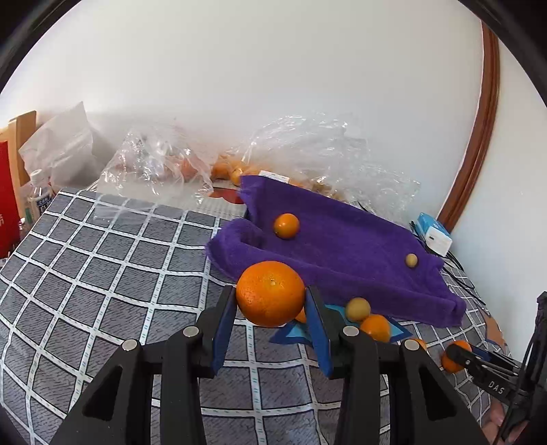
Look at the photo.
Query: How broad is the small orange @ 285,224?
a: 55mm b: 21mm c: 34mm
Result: c
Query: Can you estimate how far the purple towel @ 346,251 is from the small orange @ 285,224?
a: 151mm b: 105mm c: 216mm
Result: b
